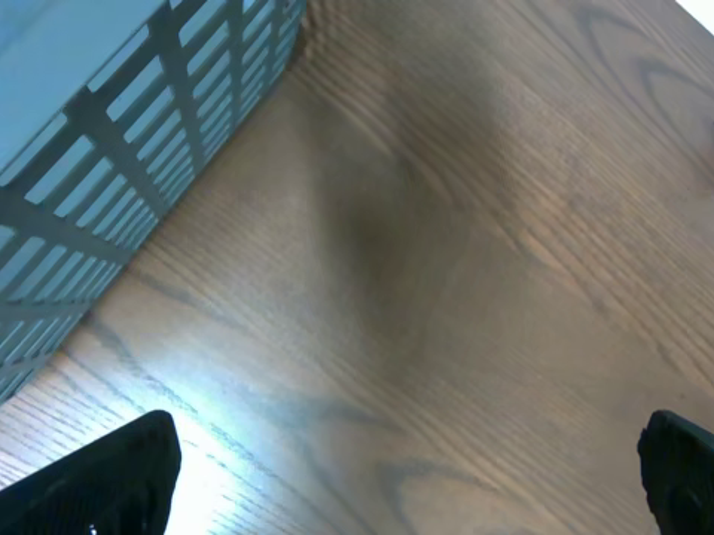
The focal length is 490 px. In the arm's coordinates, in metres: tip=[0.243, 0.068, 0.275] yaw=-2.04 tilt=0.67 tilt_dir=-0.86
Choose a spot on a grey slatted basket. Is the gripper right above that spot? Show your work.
Grey slatted basket: at (26, 259)
Spot straight below the gripper: (293, 367)
Offset right in the image: about -0.116 m
Offset up in the image: about 0.049 m
Image right, in the arm's axes = (cos(yaw), sin(yaw)) = (cos(-2.04), sin(-2.04)) = (-0.452, -0.892)
Image up, in the arm's axes = (-sin(yaw), cos(yaw)) = (0.892, -0.452)
Move = offset right * image right + offset up * image up = -0.116 * (-0.452, -0.892) + 0.049 * (0.892, -0.452) = (0.096, 0.081) m
Target = tip + move = (0.243, 0.068) + (0.096, 0.081) = (0.339, 0.149) m
Distance to move = sqrt(0.096^2 + 0.081^2) = 0.126 m
Lined up (within 0.02 m)? 0.126 >= 0.02, so no
